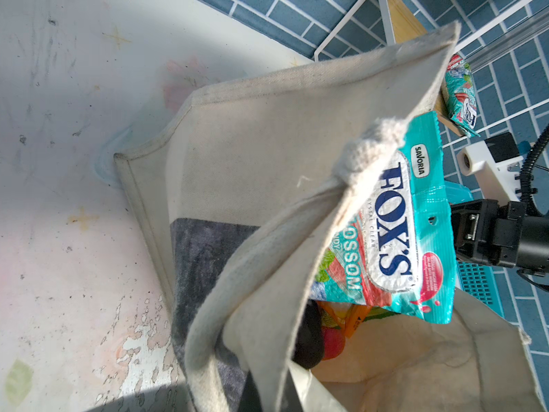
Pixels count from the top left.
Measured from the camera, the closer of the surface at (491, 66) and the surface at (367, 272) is the surface at (367, 272).
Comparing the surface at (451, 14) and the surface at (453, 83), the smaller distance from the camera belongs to the surface at (453, 83).
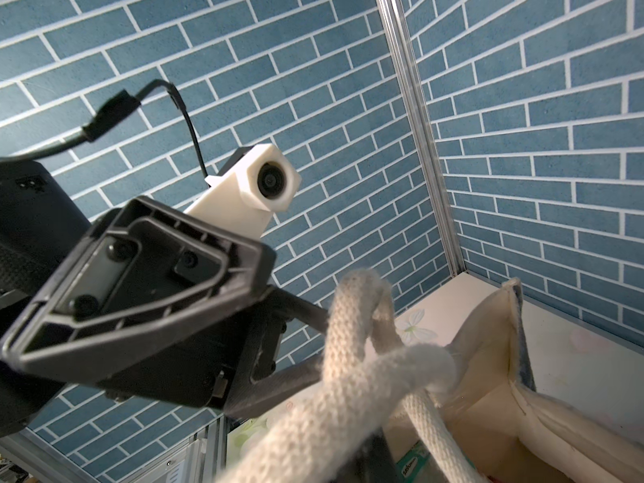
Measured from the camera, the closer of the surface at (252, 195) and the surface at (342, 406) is the surface at (342, 406).
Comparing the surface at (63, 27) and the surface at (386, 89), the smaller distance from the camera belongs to the surface at (63, 27).
